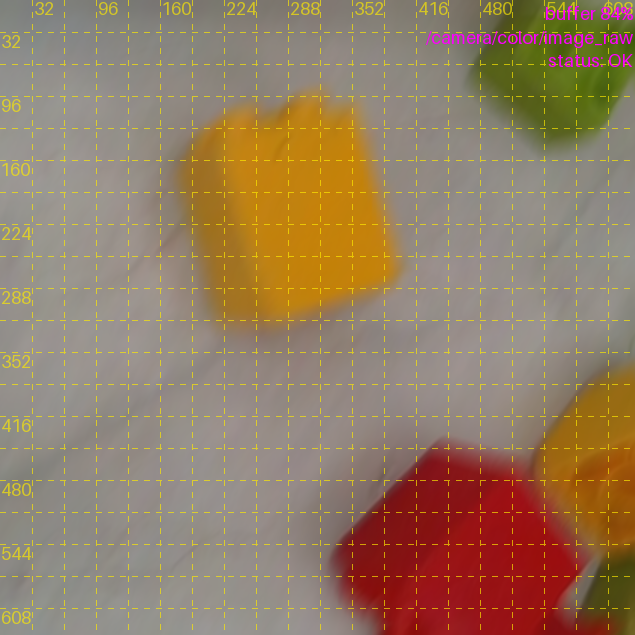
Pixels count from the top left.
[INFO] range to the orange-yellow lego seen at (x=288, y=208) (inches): 7
